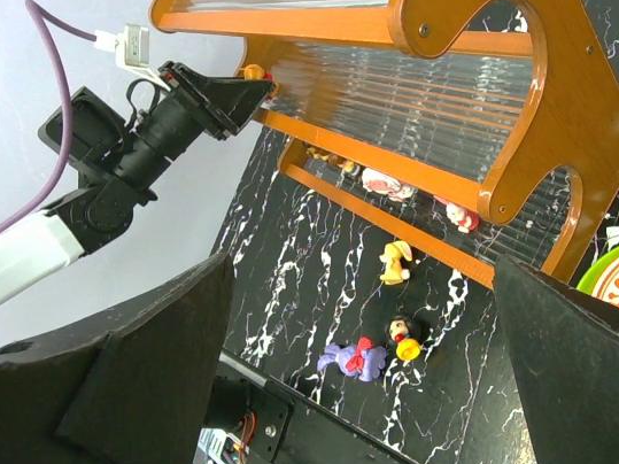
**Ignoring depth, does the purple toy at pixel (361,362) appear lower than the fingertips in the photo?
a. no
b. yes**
b

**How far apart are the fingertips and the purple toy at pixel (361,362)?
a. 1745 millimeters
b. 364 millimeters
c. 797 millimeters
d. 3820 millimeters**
b

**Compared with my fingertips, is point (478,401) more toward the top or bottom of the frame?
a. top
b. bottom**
b

